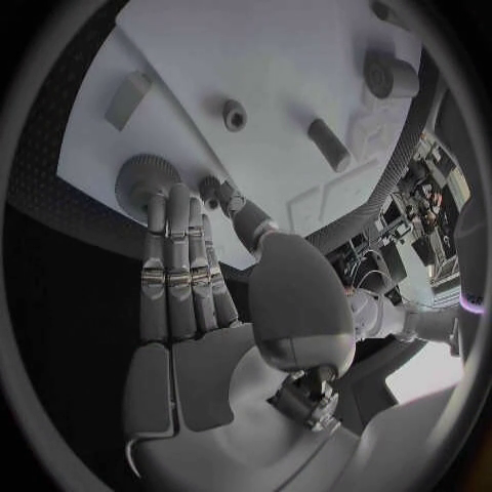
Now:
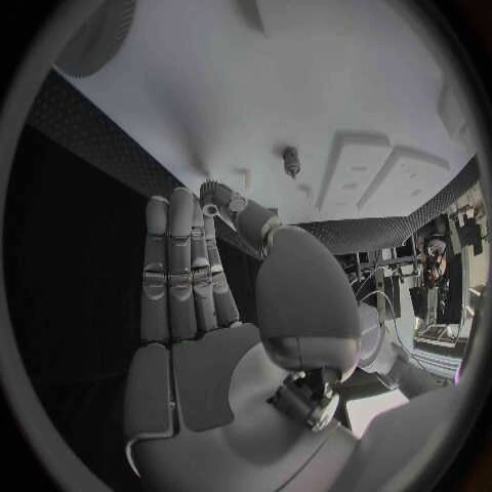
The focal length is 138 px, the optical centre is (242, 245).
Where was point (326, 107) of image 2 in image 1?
[277, 197]
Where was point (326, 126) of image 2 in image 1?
[280, 203]
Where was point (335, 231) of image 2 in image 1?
[314, 239]
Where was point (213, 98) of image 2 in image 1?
[223, 216]
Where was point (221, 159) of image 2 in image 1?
[229, 237]
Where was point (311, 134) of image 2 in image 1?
[273, 209]
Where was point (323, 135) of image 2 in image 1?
[280, 207]
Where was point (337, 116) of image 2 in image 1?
[284, 196]
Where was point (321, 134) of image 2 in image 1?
[278, 207]
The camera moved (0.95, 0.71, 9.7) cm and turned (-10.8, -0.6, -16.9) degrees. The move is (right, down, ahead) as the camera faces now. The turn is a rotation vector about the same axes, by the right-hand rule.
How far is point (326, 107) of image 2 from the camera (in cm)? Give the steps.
Match in image 1: (277, 197)
Lens distortion: too large to triangulate
Depth by eye ≈ 6.2 cm
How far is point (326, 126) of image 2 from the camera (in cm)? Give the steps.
Match in image 1: (280, 203)
Lens distortion: too large to triangulate
Depth by eye ≈ 7.5 cm
